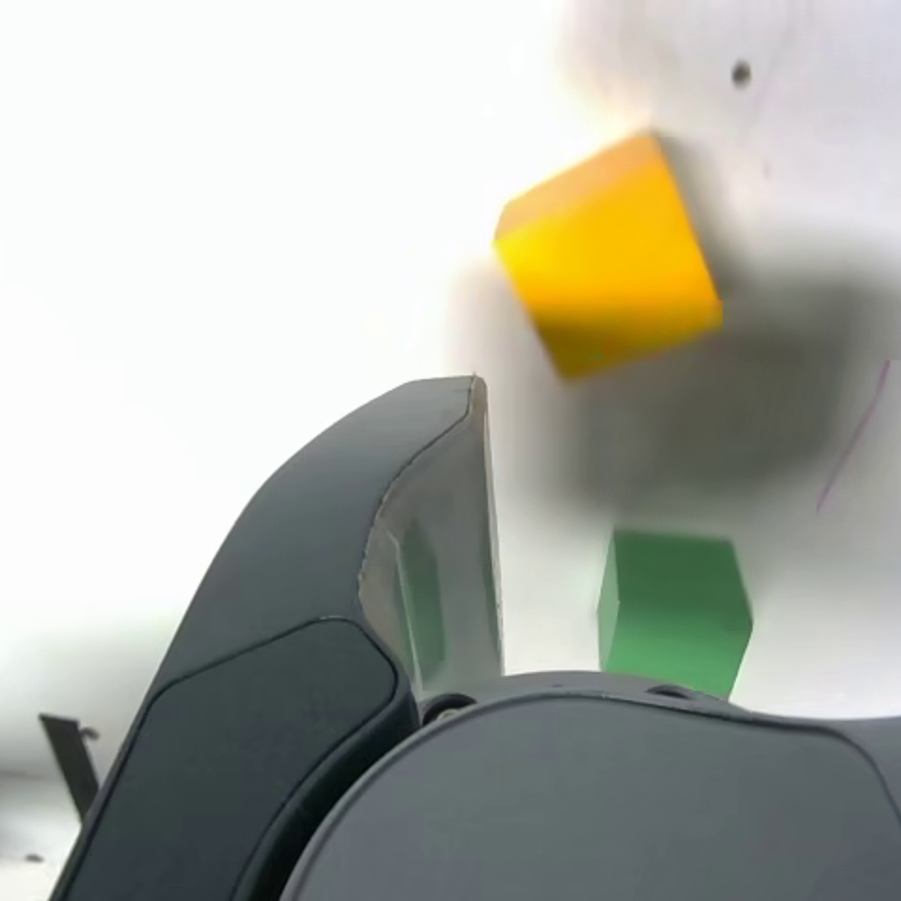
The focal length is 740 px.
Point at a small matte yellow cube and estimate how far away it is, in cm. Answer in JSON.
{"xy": [601, 254], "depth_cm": 15.9}
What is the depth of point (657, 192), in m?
0.15
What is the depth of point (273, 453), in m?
0.25
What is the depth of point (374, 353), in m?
0.23
